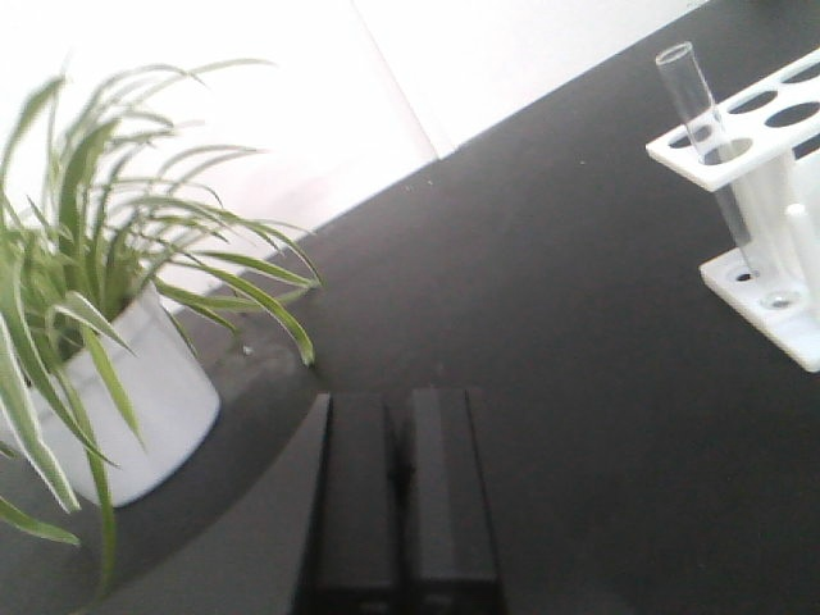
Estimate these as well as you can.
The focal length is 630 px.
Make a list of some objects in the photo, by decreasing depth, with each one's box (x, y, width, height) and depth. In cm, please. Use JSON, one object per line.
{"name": "white plant pot", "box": [32, 288, 187, 218], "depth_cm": 53.9}
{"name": "white test tube rack", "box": [646, 49, 174, 323], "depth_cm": 31.4}
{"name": "clear glass test tube", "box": [656, 42, 145, 267], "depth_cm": 30.9}

